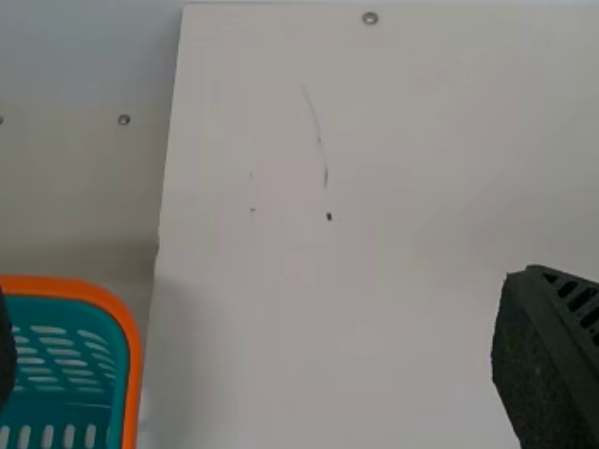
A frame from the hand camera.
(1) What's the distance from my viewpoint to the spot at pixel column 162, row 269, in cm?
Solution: Maybe 48.4 cm.
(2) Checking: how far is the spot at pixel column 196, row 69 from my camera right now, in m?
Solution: The spot at pixel column 196, row 69 sits about 0.573 m away.
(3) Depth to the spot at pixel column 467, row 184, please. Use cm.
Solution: Maybe 51.9 cm.
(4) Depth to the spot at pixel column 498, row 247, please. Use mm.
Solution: Close to 493 mm.
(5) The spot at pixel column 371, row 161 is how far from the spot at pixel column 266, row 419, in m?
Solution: Looks like 0.214 m.
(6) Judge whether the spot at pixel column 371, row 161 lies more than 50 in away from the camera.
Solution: no
